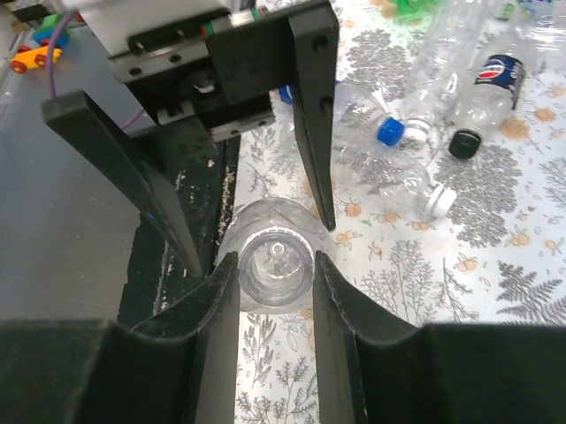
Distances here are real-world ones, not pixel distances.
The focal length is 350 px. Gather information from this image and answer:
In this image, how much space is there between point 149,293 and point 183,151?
0.890 feet

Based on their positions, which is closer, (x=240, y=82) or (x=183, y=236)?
(x=240, y=82)

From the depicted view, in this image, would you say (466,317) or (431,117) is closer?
(466,317)

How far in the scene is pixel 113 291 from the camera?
450 millimetres

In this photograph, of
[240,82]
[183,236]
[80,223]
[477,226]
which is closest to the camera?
[240,82]

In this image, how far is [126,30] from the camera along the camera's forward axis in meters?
0.151

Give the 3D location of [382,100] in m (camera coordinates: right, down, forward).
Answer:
(0.136, -0.158, 0.474)

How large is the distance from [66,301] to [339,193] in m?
0.388

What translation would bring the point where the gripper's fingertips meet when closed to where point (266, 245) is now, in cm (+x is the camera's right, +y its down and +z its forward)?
(-0.6, -0.6, 0.3)

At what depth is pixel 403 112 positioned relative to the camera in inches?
17.38

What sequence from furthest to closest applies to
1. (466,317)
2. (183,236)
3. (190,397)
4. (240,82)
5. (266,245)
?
1. (466,317)
2. (183,236)
3. (240,82)
4. (266,245)
5. (190,397)

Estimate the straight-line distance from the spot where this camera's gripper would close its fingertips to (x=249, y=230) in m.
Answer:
0.024

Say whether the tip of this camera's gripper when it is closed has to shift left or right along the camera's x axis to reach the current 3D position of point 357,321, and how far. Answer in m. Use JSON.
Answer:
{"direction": "right", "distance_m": 0.018}

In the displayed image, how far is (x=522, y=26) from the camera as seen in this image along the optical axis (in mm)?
413

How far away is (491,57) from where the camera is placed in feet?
1.266

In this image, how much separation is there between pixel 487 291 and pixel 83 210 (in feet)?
1.794

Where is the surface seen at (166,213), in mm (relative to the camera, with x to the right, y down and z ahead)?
(-67, -1, 200)

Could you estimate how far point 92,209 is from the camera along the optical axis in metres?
0.523

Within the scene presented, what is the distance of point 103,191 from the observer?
534 millimetres

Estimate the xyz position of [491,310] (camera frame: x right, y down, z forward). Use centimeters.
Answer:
(20.0, 9.1, 33.1)

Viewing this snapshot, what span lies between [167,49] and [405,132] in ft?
1.050

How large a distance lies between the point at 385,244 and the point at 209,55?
0.946 ft

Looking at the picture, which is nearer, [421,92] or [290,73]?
[290,73]

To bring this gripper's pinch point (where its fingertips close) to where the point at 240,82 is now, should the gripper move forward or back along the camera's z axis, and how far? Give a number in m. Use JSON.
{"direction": "forward", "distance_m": 0.035}

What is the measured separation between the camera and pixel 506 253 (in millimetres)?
350

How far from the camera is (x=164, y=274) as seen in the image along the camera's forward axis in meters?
0.442

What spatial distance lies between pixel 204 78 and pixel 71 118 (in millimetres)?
72
